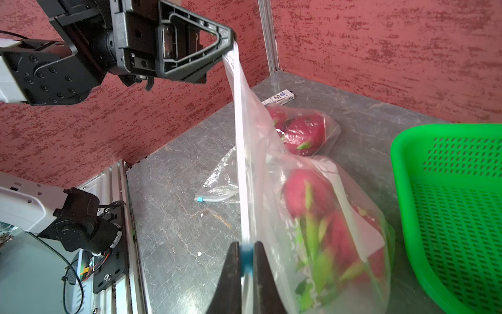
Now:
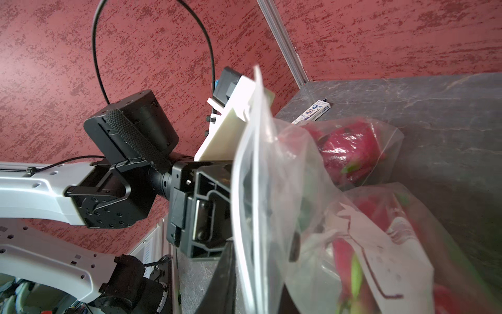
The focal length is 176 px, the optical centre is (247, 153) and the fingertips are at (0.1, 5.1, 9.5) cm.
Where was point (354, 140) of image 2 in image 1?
[311, 127]
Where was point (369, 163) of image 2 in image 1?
[317, 145]
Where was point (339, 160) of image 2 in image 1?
[298, 139]
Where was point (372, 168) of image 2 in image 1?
[317, 149]
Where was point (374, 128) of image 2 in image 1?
[325, 121]
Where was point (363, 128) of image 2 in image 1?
[319, 119]
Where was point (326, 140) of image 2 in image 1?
[292, 122]
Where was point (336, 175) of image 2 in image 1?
[293, 149]
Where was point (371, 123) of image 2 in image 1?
[324, 117]
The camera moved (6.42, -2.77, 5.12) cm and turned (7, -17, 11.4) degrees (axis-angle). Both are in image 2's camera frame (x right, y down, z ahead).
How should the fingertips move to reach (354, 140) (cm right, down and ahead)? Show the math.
Match in image 1: (311, 127)
Lens distortion: small
Without the rotation = (311, 127) rotated by (-7, 17, -11.4) degrees = (372, 127)
Shift in x = 372 − 354 = 18 px
Pixels from centre = 372 − 247 = 125 px
Depth = (focal length × move right − pixels from centre × move ahead) ÷ shift = (176 × 6.42 − 125 × 5.12) ÷ 18 = (1129.92 − 640) ÷ 18 = 489.92 ÷ 18 = 27.2 cm
Right of the camera ≈ 16.5 cm
Down from the camera ≈ -1.8 cm
From the fingertips = (right, down, depth) − fingertips = (16.5, -1.8, 27.2) − (0.1, 5.1, 9.5) = (16.4, -6.9, 17.7) cm
Would the fingertips close on that exact spot? no
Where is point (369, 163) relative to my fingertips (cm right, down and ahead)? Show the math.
Match in image 1: (317, 145)
Lens distortion: small, but non-square pixels can throw off triangulation
Depth by eye ≈ 27.1 cm
Right of the camera = (x − centre x) × depth ÷ focal length = (369 − 247) × 27.1 ÷ 176 = 18.8 cm
Down from the camera = (y − centre y) × depth ÷ focal length = (163 − 153) × 27.1 ÷ 176 = 1.5 cm
From the fingertips = (right, down, depth) − fingertips = (18.8, 1.5, 27.1) − (0.1, 5.1, 9.5) = (18.7, -3.6, 17.6) cm
Would the fingertips close on that exact spot? no
